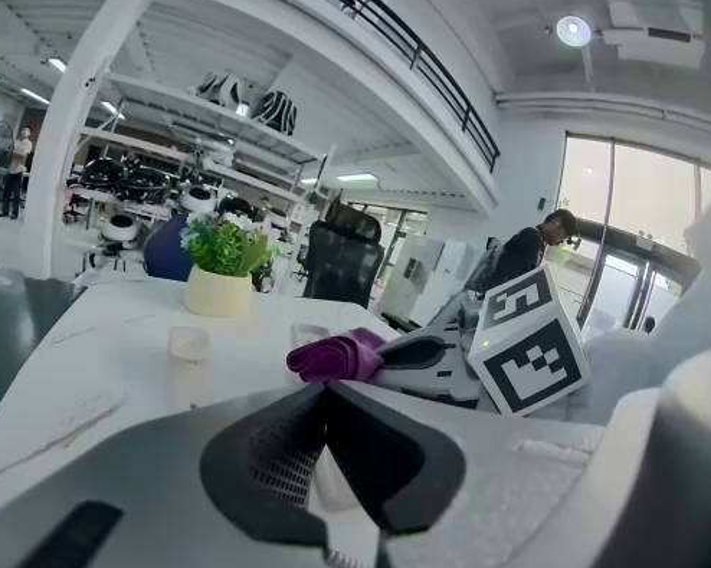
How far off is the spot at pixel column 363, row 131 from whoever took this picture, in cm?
278.8 centimetres
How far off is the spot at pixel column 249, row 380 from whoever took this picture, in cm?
24.2 centimetres
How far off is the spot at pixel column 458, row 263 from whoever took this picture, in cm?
364.3 centimetres
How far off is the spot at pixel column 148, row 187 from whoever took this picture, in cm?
100.1 centimetres
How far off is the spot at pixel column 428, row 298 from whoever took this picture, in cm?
395.4 centimetres
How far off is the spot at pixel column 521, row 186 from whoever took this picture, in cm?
316.4 centimetres
